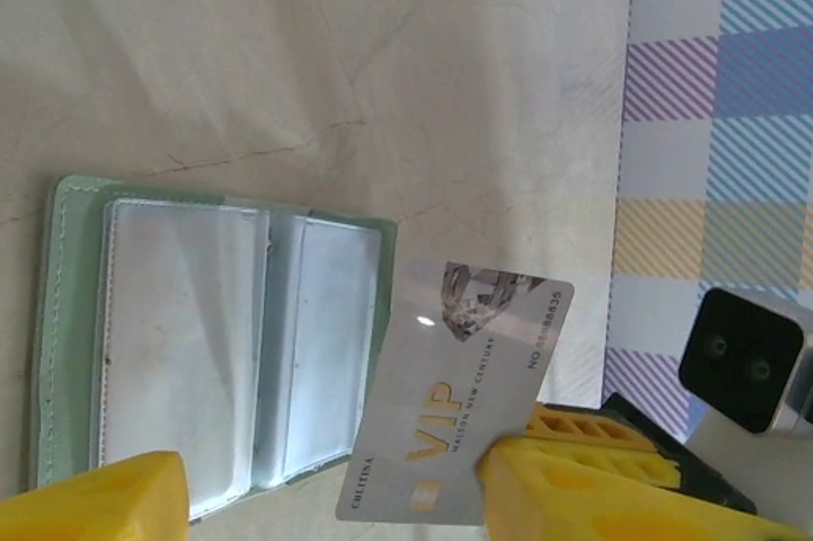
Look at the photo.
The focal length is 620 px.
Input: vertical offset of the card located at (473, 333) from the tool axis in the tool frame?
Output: Go 1.0 inches down.
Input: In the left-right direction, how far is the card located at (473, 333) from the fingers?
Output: Maybe 1.6 inches to the right.
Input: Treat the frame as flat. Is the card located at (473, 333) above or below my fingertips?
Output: In the frame, the card located at (473, 333) is above the fingertips.
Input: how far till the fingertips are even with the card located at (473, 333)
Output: Something like 3.1 inches.
